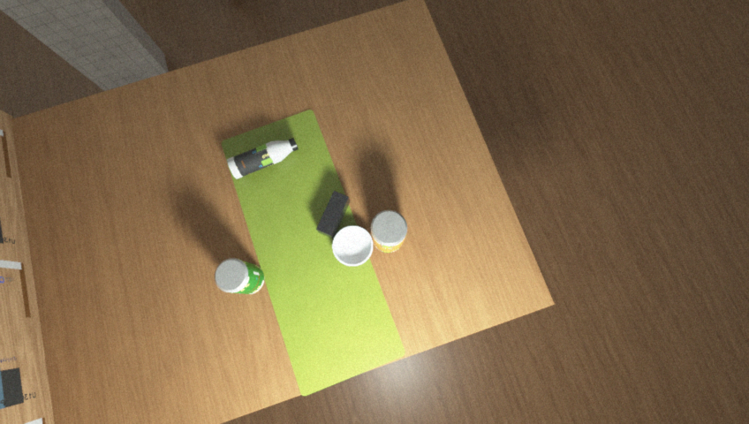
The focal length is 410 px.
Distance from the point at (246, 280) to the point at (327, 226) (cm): 20.1
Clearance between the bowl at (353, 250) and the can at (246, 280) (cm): 16.2
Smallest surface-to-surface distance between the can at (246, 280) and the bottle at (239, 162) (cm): 19.7
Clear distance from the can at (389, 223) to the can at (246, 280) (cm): 25.2
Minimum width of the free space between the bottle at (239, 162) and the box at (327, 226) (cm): 13.7
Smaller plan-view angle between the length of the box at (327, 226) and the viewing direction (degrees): 26
